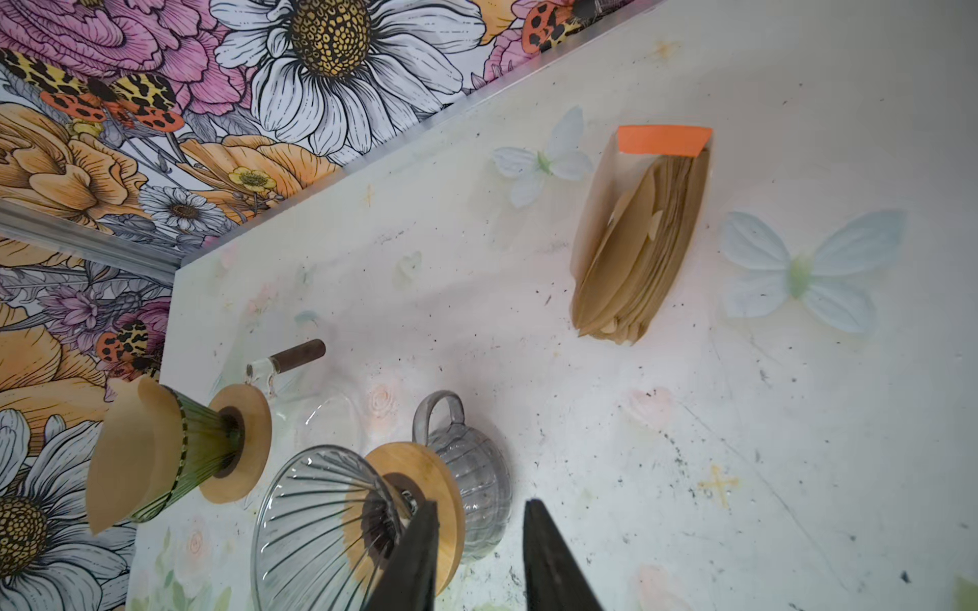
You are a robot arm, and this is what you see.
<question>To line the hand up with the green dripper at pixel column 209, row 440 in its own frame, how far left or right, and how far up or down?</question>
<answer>218 mm left, then 118 mm down</answer>
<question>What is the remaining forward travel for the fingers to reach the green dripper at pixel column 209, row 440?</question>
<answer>150 mm</answer>
